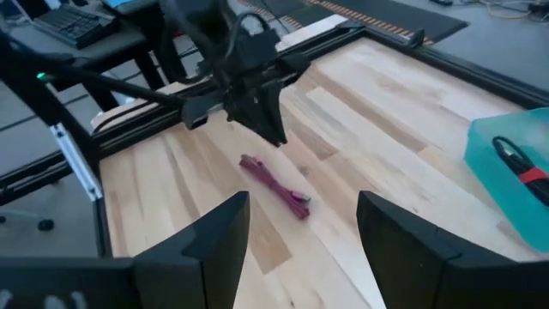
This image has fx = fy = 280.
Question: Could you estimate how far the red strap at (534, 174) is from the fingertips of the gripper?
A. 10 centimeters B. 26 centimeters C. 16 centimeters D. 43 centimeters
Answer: D

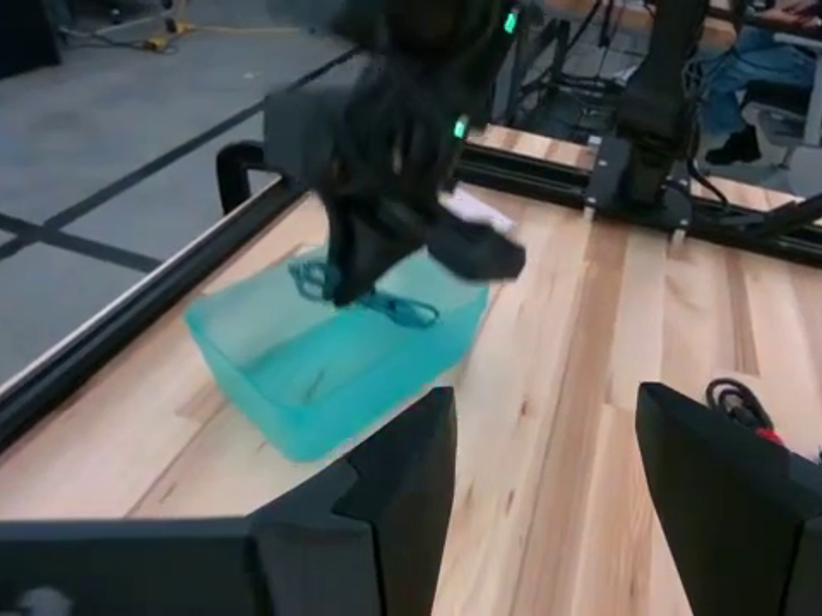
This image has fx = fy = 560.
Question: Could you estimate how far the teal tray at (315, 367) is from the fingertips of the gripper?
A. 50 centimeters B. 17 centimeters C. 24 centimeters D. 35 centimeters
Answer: D

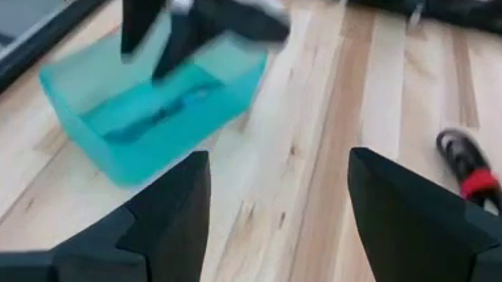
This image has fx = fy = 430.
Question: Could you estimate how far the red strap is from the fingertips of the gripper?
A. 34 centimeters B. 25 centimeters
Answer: A

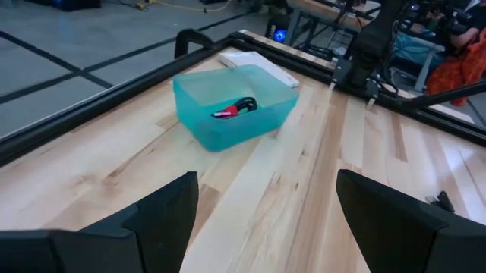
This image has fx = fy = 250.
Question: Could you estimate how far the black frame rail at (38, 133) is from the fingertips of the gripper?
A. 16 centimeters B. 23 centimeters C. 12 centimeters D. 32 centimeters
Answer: D

